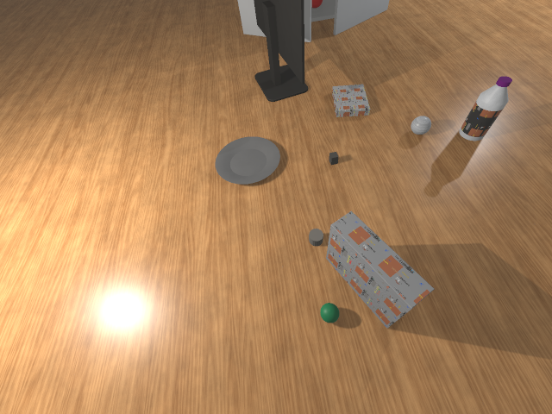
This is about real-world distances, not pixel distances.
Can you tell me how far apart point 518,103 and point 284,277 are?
98.1 cm

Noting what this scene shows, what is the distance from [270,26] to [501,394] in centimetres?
111.6

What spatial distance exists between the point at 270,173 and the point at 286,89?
1.479 ft

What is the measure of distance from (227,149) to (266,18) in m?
0.459

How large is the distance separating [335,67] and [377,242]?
919mm

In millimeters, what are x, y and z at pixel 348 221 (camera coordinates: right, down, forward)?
(140, 28, 522)

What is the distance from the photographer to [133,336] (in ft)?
1.947

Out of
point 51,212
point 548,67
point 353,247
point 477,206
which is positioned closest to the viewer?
point 353,247

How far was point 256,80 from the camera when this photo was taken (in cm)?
112.6

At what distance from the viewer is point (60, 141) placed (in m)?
1.024

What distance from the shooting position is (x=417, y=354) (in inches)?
20.62

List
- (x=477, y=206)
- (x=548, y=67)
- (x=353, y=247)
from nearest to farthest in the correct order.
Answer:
(x=353, y=247)
(x=477, y=206)
(x=548, y=67)

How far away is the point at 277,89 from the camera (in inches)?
41.97

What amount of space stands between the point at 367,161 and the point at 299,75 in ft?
1.146

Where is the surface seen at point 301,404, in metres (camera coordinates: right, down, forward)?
(0.047, 0.367, 0.496)

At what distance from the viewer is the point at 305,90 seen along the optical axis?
1045mm

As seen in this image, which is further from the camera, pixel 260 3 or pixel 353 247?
pixel 260 3

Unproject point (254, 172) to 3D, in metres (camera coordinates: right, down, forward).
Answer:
(-0.068, -0.109, 0.833)

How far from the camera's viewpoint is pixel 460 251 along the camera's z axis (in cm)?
63.2

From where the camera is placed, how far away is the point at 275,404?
50.1cm

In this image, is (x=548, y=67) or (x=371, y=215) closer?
(x=371, y=215)

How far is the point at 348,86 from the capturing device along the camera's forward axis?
1002 mm

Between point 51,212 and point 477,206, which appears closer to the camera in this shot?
point 477,206
